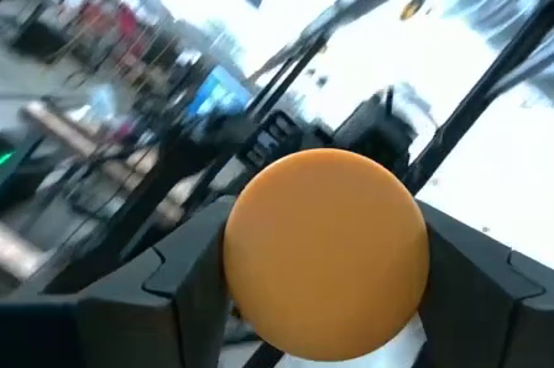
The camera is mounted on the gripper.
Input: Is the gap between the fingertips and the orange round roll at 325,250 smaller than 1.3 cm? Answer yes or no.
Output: No.
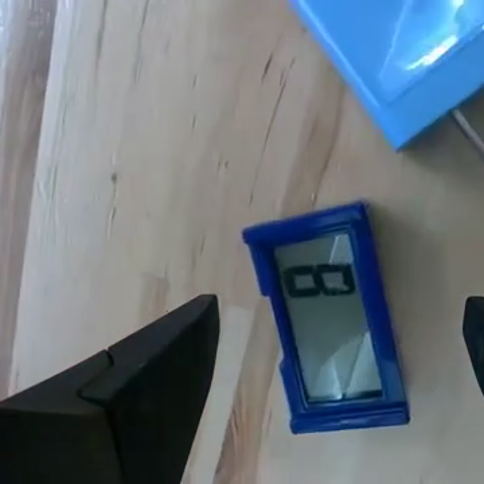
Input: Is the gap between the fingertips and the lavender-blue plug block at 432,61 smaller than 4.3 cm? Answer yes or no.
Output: No.
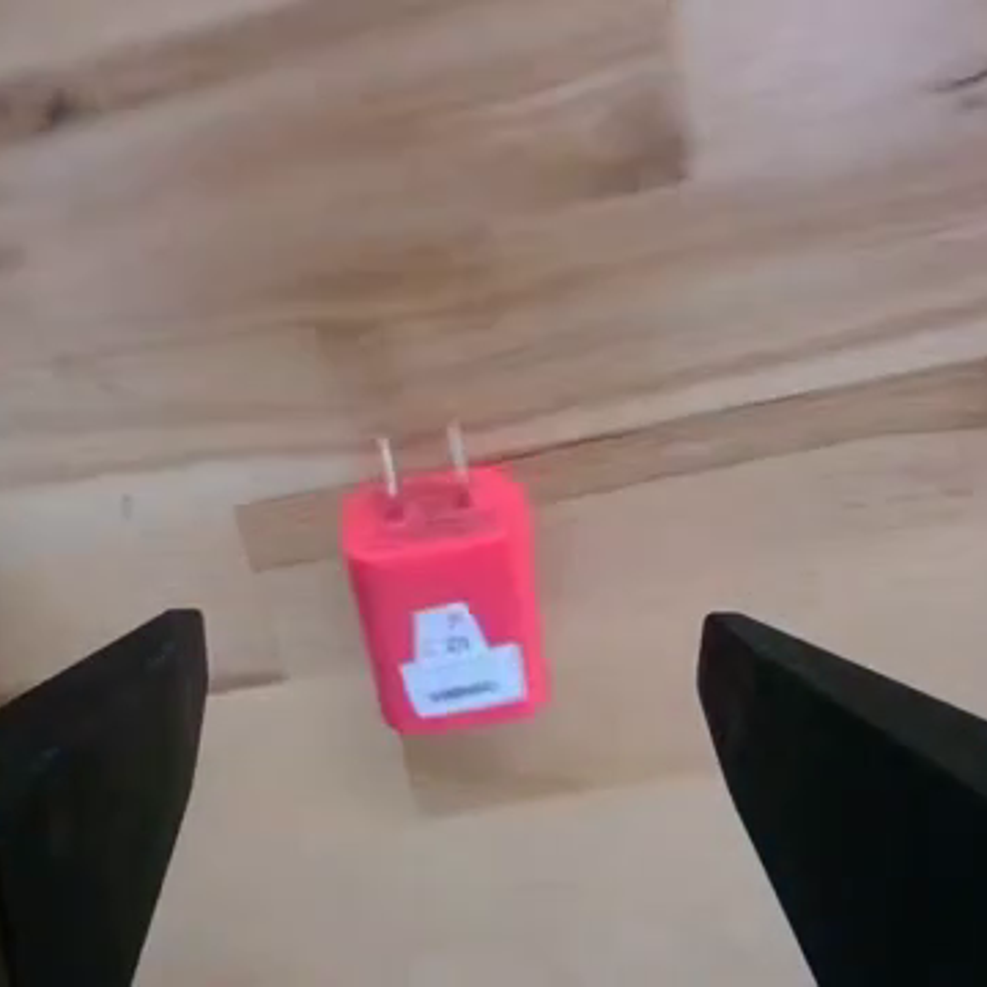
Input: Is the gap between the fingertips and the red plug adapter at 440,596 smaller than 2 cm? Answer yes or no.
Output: No.
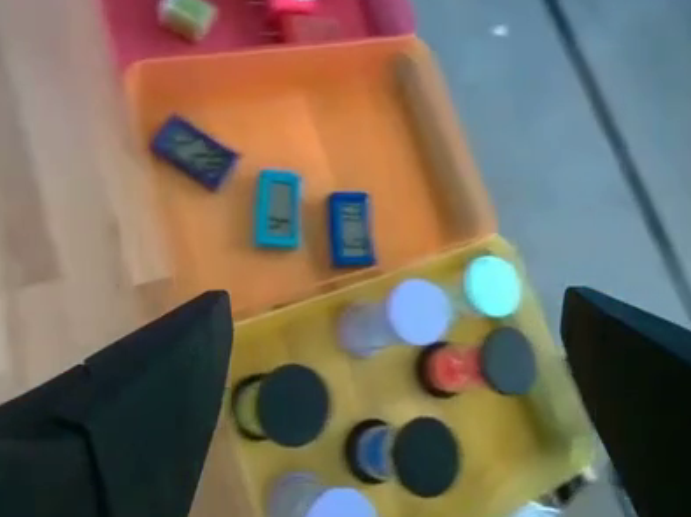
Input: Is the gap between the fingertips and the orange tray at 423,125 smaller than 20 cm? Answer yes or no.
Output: No.
